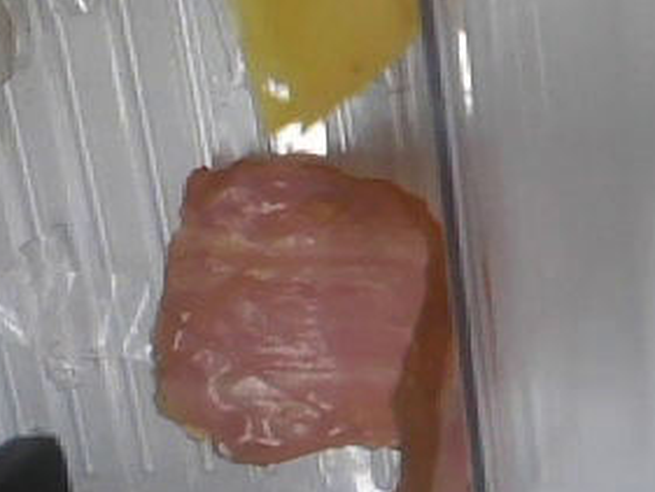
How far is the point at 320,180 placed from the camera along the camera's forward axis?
0.180 metres

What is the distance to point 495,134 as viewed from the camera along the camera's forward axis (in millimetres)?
177

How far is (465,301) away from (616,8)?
2.00 inches

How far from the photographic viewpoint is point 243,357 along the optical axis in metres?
0.185

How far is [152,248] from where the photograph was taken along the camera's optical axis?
198 mm

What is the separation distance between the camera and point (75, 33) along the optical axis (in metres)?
0.191

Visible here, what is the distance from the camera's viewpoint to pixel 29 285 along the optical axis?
0.680 ft

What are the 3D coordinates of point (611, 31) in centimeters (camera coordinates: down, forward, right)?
(-3.2, 16.7, 4.2)

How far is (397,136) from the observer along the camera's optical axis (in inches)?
7.12

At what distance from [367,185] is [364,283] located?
1.5 centimetres

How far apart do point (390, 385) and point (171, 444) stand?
5.1 centimetres

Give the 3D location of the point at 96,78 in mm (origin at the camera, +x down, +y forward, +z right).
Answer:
(-27, 193, -37)

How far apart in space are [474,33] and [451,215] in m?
0.028

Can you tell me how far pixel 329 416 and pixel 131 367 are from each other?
0.041 metres

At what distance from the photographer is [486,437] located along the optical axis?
19.0cm

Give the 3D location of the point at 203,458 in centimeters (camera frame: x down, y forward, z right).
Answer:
(3.7, 21.0, -2.1)

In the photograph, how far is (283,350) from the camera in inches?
7.15

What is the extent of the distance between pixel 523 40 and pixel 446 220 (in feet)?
0.097
